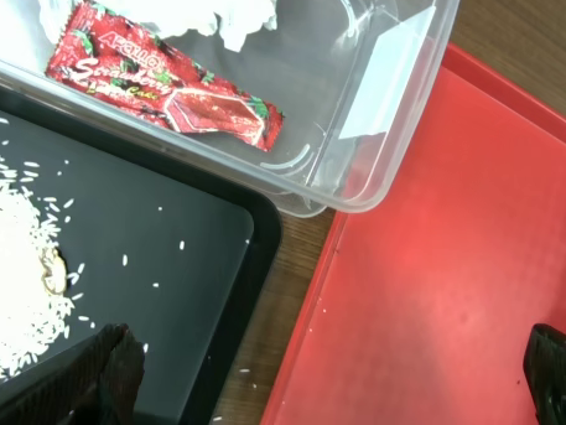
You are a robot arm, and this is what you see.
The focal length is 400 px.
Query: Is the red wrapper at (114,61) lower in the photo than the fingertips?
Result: Nope.
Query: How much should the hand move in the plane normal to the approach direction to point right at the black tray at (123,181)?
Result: 13.0 cm to the left and 2.5 cm down.
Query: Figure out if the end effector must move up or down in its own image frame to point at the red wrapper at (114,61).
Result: Up.
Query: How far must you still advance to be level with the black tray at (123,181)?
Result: Around 15.8 cm.
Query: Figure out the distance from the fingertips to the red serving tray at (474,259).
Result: Around 28.5 cm.
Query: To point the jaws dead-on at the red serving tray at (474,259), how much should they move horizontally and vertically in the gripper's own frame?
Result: 12.4 cm to the right and 12.7 cm down.
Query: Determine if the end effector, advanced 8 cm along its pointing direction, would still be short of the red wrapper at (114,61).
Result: Yep.
